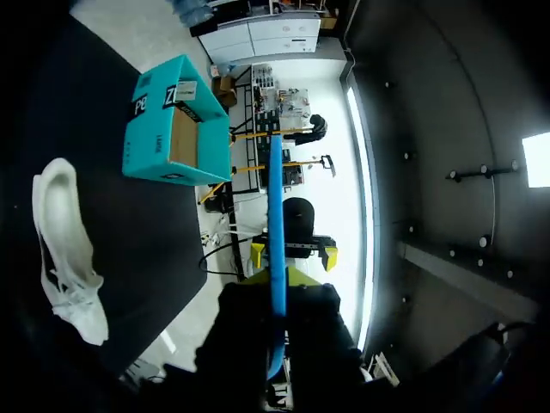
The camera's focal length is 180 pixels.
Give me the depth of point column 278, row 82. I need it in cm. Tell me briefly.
Point column 278, row 82 sits 312.8cm from the camera.
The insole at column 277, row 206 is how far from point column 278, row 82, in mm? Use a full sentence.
A string stretched from point column 278, row 82 to the insole at column 277, row 206 would measure 3912mm.
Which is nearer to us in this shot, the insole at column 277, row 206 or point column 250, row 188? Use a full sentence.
Looking at the insole at column 277, row 206 and point column 250, row 188, what sits nearer the lens is the insole at column 277, row 206.
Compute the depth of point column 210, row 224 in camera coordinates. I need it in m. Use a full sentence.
The estimated depth of point column 210, row 224 from the camera is 2.470m.
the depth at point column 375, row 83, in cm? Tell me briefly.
Point column 375, row 83 appears at a camera distance of 275.4cm.
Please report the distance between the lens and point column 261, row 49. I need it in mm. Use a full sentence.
From where the picture was taken, point column 261, row 49 is about 2249mm away.
